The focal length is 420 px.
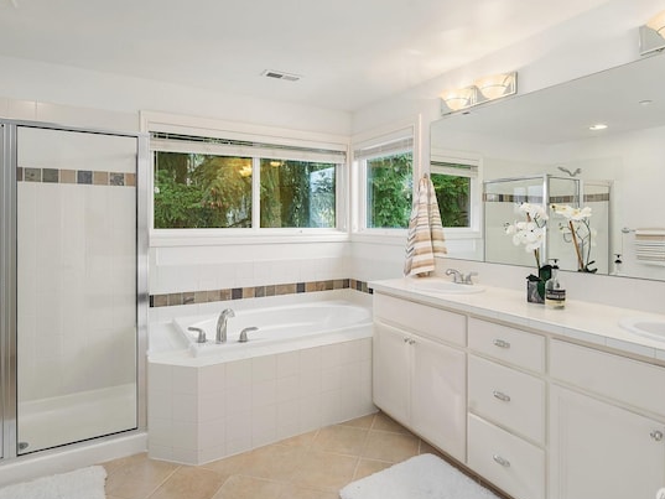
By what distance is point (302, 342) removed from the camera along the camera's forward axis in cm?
265

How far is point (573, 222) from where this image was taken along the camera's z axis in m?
2.06

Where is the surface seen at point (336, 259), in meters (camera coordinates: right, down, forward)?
(0.04, 0.10, 3.96)

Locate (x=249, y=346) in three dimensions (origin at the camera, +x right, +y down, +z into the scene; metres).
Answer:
(-0.50, 0.59, 2.56)

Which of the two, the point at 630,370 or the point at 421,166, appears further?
the point at 421,166

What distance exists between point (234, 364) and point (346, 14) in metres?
1.95

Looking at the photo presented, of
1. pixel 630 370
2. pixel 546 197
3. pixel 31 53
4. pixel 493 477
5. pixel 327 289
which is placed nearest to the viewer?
pixel 630 370

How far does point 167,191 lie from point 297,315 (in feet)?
4.78

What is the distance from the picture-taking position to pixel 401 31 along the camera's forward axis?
2285 mm

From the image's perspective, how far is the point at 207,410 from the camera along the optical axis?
2.30 m

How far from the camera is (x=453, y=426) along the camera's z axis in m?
2.09

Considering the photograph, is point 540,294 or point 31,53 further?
point 31,53

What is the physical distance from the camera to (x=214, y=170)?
11.6 ft

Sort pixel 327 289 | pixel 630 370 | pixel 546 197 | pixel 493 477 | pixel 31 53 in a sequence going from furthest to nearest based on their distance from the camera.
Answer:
pixel 327 289, pixel 31 53, pixel 546 197, pixel 493 477, pixel 630 370

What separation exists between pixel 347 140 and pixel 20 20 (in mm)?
2428

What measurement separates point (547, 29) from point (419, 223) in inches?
52.9

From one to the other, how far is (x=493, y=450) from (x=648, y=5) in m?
2.09

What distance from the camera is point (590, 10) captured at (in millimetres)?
1995

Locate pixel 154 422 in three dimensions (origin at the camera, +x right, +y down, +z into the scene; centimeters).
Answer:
(-99, 97, 237)

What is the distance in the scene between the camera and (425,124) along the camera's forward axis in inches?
120

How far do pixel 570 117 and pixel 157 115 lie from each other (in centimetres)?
272

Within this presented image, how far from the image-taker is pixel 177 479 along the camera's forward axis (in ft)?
7.09
